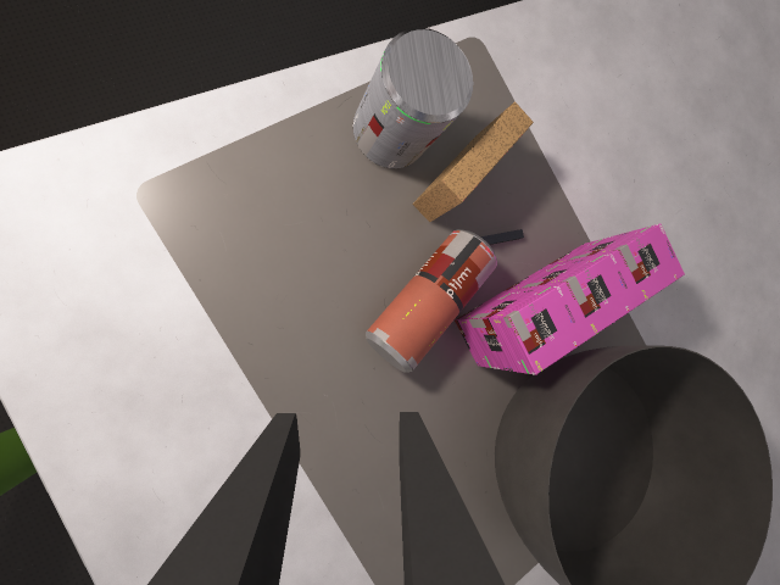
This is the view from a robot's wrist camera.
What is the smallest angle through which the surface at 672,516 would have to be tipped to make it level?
approximately 75 degrees
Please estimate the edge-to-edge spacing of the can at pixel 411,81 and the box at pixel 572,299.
approximately 0.154 m
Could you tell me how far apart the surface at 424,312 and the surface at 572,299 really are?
approximately 0.120 m
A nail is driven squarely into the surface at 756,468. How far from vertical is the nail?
approximately 90 degrees
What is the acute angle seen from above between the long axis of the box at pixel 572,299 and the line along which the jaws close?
approximately 28 degrees
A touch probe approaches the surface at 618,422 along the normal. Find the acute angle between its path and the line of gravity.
approximately 0 degrees
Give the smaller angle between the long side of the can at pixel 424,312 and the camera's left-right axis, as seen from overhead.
approximately 48 degrees
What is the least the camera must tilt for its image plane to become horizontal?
approximately 17 degrees
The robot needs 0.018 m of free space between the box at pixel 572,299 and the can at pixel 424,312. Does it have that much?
no
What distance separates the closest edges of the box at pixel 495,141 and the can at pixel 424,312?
approximately 0.019 m
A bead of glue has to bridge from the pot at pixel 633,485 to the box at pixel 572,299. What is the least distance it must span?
approximately 0.019 m
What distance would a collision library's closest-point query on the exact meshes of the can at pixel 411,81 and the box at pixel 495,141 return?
approximately 0.026 m
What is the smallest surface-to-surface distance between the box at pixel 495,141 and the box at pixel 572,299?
approximately 0.096 m
